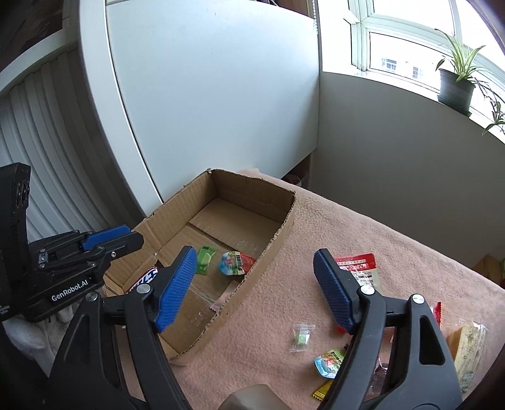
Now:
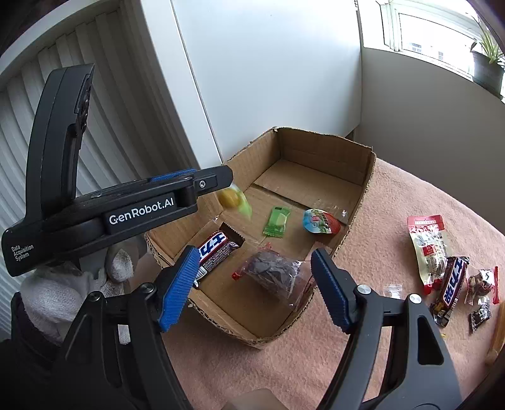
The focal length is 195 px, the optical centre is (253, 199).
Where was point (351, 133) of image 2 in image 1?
[306, 158]
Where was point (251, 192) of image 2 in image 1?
[186, 231]
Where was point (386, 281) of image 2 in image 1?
[299, 319]
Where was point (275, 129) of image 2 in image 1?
[209, 171]
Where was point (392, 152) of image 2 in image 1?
[349, 176]
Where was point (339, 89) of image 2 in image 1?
[291, 117]
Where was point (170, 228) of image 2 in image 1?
[116, 263]
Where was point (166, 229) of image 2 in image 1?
[113, 264]
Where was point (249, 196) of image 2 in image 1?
[183, 235]
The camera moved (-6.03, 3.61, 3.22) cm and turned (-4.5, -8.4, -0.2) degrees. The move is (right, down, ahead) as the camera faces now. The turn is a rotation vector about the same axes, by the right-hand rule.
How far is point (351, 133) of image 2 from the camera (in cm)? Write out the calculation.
In image 1: (306, 158)
Lens distortion: too large to triangulate
Depth by eye ≈ 67.6 cm
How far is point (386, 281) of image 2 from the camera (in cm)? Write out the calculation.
In image 1: (299, 319)
Lens distortion: too large to triangulate
Depth by eye ≈ 15.4 cm
